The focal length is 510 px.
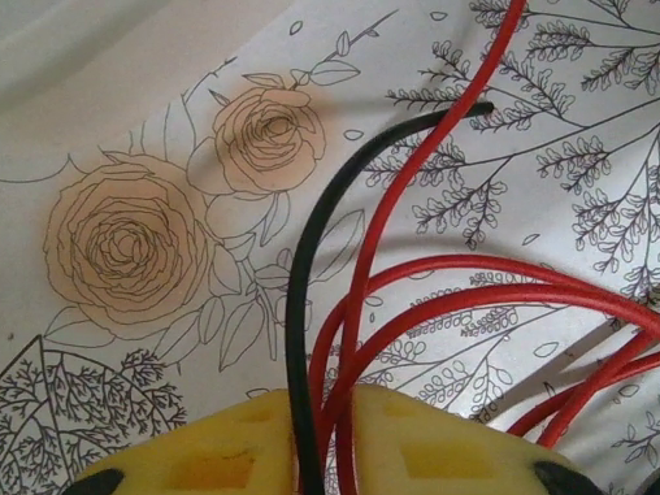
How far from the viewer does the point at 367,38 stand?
12.3 centimetres

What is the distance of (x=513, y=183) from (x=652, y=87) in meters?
0.046

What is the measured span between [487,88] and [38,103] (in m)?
0.108

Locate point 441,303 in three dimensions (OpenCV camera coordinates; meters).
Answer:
(0.025, 0.012, 0.114)

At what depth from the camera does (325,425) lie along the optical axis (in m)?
0.097

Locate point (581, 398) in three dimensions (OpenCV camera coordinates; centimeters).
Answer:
(6.0, 3.6, 12.3)

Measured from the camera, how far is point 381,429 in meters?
0.075

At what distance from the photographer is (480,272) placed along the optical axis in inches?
4.91

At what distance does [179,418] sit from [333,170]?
2.69 inches

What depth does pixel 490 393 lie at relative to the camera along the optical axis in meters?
0.124

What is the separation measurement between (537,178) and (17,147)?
125 millimetres

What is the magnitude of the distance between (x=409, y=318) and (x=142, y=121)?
77mm

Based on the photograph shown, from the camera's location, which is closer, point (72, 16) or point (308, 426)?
point (308, 426)

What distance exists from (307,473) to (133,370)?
2.26 inches

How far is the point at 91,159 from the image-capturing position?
0.382 feet

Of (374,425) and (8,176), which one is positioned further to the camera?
(8,176)

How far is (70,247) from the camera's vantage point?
11.6 centimetres

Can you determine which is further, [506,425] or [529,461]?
[506,425]

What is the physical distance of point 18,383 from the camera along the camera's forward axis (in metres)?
0.114

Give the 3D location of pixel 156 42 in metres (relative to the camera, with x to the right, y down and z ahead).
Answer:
(-0.041, -0.049, 0.117)

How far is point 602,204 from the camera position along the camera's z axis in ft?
0.420
